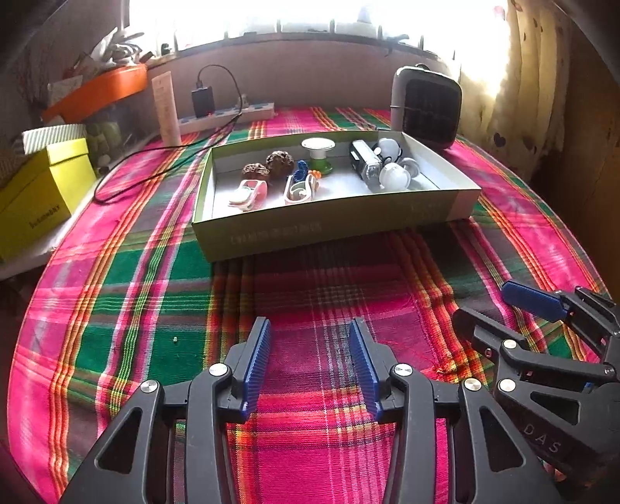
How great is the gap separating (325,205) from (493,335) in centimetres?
12.5

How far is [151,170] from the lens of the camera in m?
0.282

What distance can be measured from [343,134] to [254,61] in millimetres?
443

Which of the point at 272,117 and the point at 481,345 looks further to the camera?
the point at 272,117

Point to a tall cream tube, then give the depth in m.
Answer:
(166, 111), 0.290 m

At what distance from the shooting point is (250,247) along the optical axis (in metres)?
0.156

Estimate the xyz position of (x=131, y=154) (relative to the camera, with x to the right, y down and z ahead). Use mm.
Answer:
(-380, -231, 365)

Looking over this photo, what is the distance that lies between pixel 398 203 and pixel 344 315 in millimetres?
89

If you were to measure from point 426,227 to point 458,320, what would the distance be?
3.63 inches

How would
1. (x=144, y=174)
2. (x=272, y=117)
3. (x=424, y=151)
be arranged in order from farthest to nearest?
(x=272, y=117) > (x=144, y=174) > (x=424, y=151)

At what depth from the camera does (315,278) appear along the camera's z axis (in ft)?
0.499

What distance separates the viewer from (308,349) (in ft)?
0.394

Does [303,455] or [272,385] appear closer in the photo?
[303,455]

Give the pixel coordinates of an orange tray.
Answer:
(97, 91)

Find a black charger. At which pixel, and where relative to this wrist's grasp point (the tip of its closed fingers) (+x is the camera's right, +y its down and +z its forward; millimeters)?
(202, 102), offset (-226, -376, 253)

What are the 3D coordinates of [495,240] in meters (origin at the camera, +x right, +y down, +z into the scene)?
(0.180, -0.023, 0.179)

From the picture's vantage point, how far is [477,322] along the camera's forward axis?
0.105 metres

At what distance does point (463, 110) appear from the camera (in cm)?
53.3

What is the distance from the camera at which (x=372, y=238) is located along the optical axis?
177 millimetres

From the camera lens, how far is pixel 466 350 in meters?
0.114
